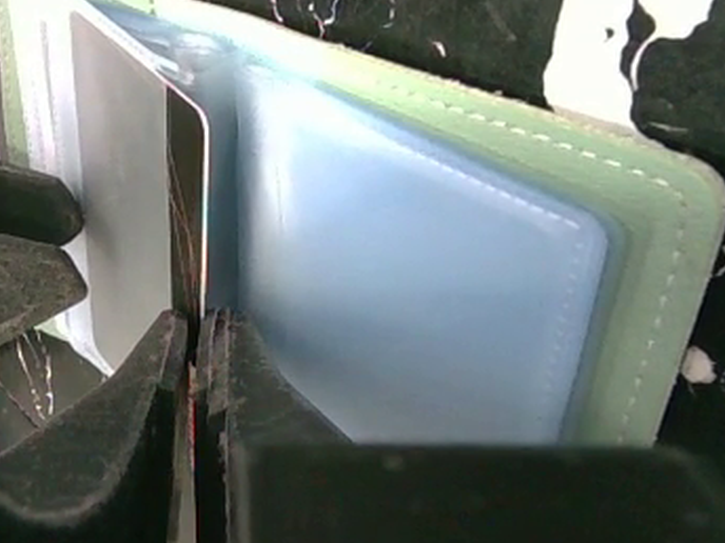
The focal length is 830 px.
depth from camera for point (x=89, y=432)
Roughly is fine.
85 mm.
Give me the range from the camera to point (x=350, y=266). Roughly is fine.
129 mm.
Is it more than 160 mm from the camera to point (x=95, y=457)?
Nope.
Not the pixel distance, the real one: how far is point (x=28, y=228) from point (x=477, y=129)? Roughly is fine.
106 mm.
